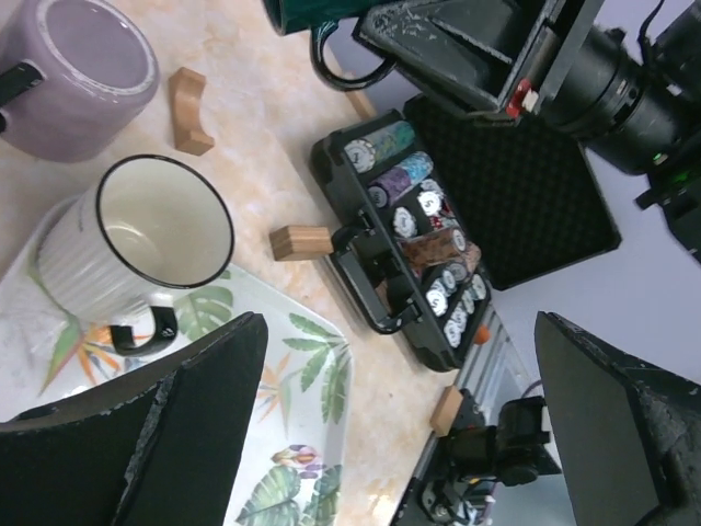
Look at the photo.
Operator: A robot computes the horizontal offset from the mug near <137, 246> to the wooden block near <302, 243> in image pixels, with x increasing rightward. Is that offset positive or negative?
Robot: positive
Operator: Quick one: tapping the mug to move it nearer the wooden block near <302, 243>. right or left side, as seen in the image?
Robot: left
